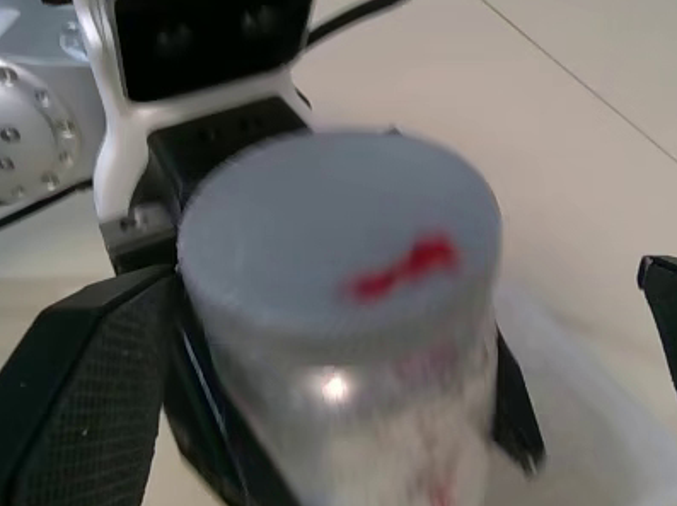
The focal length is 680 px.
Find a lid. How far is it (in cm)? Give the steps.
Pixel: (347, 244)
Endpoints: (179, 247), (498, 247)
Size in pixels = 498 - 179 = 319 px
Physical size ≈ 4.9 cm
Depth = focal length · physical size / size in pixels = 680 · 4.9 / 319 = 10.4 cm
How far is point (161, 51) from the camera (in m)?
0.14
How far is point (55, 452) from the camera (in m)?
0.06
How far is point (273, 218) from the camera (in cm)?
10.7
